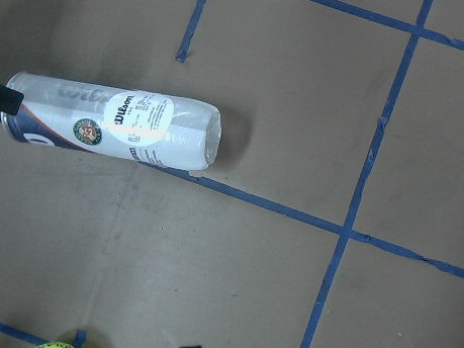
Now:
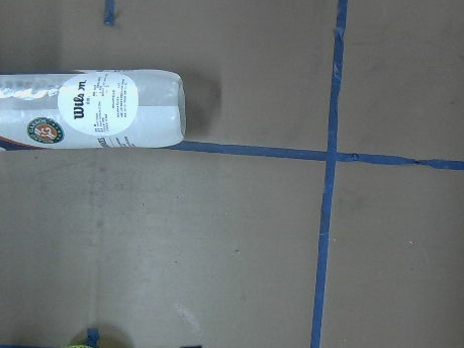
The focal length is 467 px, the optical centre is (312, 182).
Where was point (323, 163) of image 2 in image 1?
[337, 236]
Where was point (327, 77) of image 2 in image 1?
[361, 159]
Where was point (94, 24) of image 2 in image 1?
[166, 58]
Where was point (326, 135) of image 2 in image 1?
[346, 211]
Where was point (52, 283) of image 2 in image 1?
[58, 278]
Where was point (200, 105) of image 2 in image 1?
[239, 153]
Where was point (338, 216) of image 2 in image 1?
[337, 290]
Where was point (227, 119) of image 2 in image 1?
[260, 173]
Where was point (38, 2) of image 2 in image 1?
[124, 26]
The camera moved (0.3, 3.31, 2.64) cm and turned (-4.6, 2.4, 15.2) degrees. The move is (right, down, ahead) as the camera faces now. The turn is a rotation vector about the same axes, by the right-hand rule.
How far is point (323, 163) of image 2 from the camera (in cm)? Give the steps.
Match in image 1: (337, 236)
Lens distortion: small
Without the rotation = (337, 236) rotated by (4.6, -2.4, -15.2) degrees = (326, 193)
Shift in y = 193 - 163 = 30 px
Pixels from centre = 193 - 182 = 11 px
Depth = (focal length · move down - pixels from centre · move ahead) / shift = (467 · 3.31 - 11 · 2.64) / 30 = (1545.77 - 29.04) / 30 = 1516.73 / 30 = 50.6 cm
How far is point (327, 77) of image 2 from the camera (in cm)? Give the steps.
Match in image 1: (361, 159)
Lens distortion: small
Without the rotation = (361, 159) rotated by (4.6, -2.4, -15.2) degrees = (329, 112)
Shift in y = 112 - 77 = 35 px
Pixels from centre = 112 - 182 = -70 px
Depth = (focal length · move down - pixels from centre · move ahead) / shift = (467 · 3.31 - (-70) · 2.64) / 35 = (1545.77 - (-184.8)) / 35 = 1730.57 / 35 = 49.4 cm
